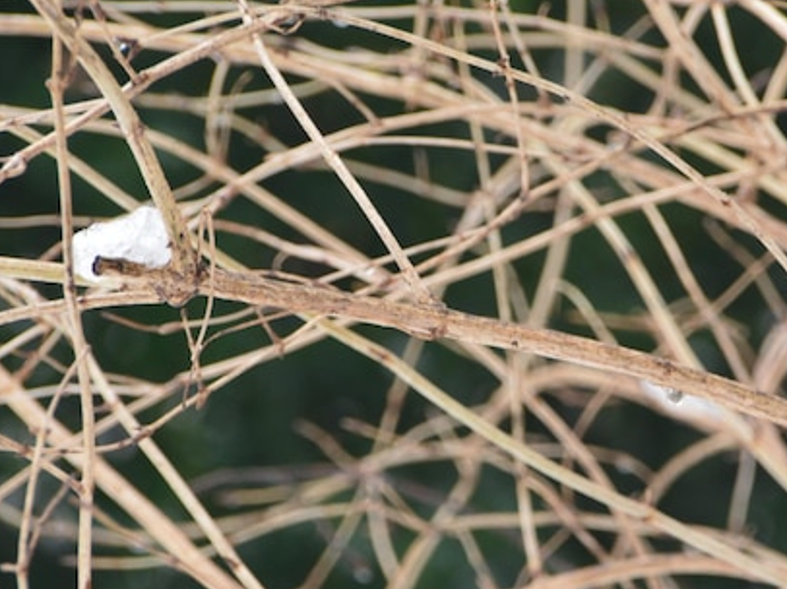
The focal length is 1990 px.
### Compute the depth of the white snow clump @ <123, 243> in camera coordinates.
48.4 cm

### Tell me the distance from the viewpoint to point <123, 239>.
48.6 cm

